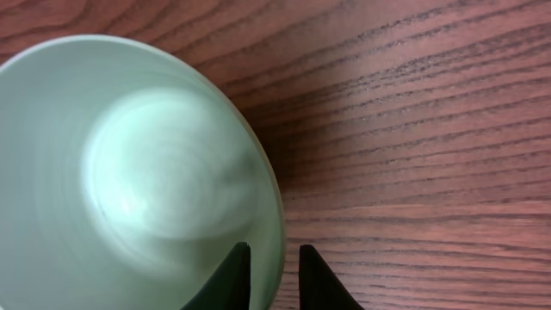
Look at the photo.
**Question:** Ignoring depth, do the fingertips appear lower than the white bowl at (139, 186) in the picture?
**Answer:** Yes.

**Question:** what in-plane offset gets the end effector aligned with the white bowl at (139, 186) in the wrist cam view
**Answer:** Left by 2.5 inches; up by 0.1 inches.

